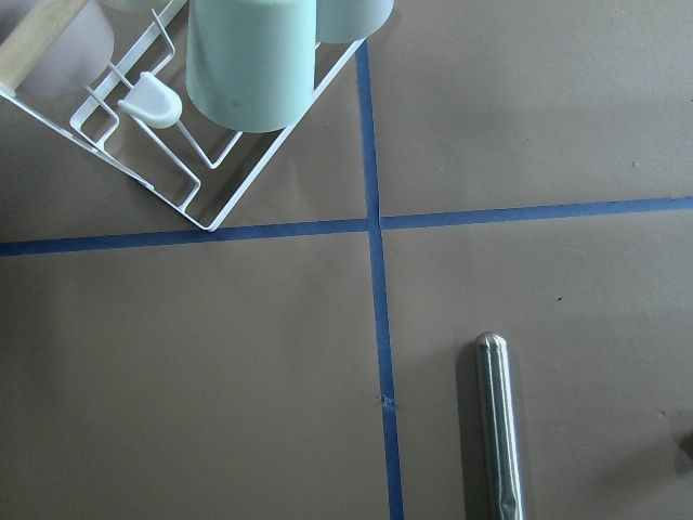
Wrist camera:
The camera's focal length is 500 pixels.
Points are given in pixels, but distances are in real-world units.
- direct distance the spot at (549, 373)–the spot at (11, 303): 40.4 centimeters
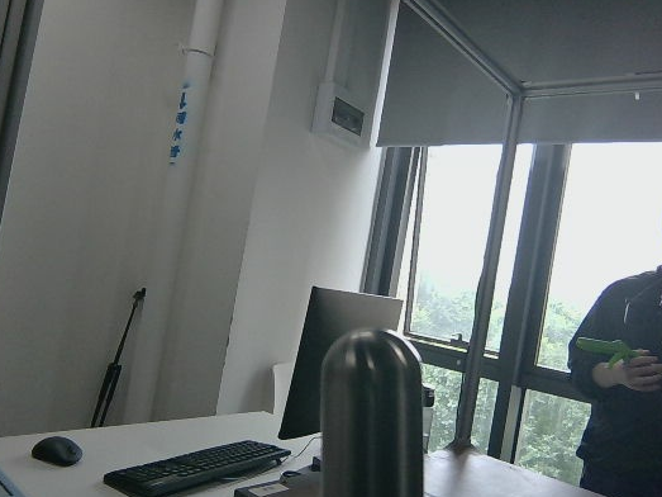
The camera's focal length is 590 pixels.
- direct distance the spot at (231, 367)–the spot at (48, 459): 138.7 centimeters
